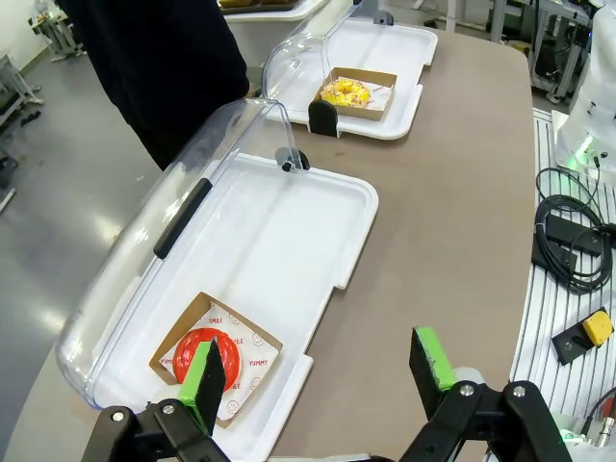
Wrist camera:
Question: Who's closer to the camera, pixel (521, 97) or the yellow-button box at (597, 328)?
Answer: the yellow-button box at (597, 328)

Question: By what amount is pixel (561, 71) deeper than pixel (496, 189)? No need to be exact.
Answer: 48 inches

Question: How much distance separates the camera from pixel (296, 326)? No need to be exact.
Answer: 18 inches

